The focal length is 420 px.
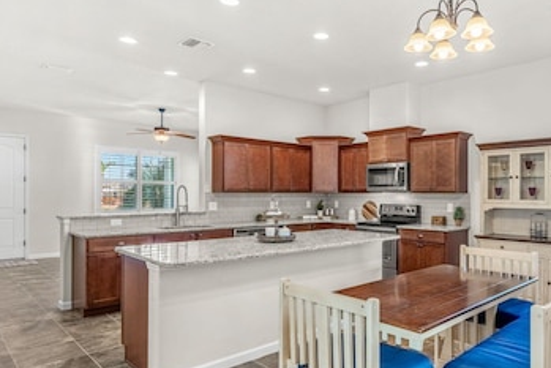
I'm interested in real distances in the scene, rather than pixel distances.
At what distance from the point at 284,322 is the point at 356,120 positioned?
18.2 ft

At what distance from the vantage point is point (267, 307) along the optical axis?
3.58 meters

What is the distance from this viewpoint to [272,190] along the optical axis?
22.0 feet

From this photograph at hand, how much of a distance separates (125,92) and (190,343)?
5279 mm

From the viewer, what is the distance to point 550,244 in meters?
4.06

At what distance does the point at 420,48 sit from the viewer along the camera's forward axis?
2509mm

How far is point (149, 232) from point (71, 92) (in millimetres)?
3546

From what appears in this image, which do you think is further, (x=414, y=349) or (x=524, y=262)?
(x=524, y=262)

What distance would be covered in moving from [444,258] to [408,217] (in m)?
1.09

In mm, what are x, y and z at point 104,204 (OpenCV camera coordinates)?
(-3627, 464, 9969)

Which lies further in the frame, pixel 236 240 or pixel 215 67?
pixel 215 67

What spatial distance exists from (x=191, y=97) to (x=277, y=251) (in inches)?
192

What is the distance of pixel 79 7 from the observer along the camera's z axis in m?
4.07

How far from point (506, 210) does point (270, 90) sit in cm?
395

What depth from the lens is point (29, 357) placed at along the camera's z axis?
380cm

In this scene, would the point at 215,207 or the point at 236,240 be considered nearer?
the point at 236,240

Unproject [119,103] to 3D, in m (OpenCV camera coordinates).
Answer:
(-2.76, -1.46, 8.29)

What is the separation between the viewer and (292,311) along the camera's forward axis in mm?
2105

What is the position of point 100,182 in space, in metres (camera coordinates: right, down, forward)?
(-3.70, -0.02, 9.92)

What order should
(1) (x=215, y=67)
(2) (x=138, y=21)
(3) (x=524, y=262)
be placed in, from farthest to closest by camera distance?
(1) (x=215, y=67), (2) (x=138, y=21), (3) (x=524, y=262)

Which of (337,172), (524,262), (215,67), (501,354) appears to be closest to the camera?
(501,354)

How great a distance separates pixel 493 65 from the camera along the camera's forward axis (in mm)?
4970

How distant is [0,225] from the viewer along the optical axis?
348 inches
